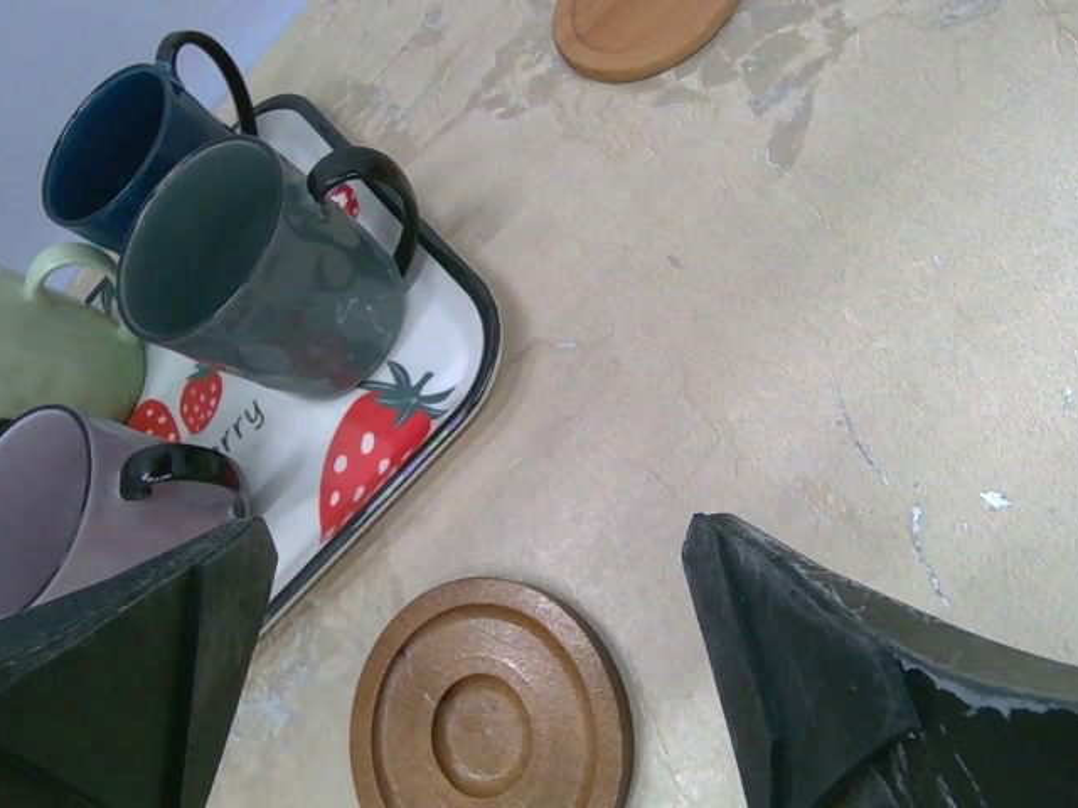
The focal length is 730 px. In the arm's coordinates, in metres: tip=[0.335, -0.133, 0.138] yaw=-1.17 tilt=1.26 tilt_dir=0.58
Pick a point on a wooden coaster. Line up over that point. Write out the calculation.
Wooden coaster: pixel (490, 719)
Where the gripper would land: (661, 603)
Offset right in the image ≈ -0.064 m
Offset up in the image ≈ -0.037 m
Image right, in the arm's axes = (cos(yaw), sin(yaw)) = (cos(-1.17), sin(-1.17)) = (0.390, -0.921)
Image up, in the arm's axes = (-sin(yaw), cos(yaw)) = (0.921, 0.390)
Move = offset right · image right + offset up · image up = -0.064 · (0.390, -0.921) + (-0.037) · (0.921, 0.390) = (-0.059, 0.045) m
New position = tip + move = (0.335, -0.133) + (-0.059, 0.045) = (0.276, -0.088) m
Length of the move = √((-0.059)² + 0.045²) = 0.074 m
Lined up before the move (within 0.02 m)? 0.074 ≥ 0.02, so no
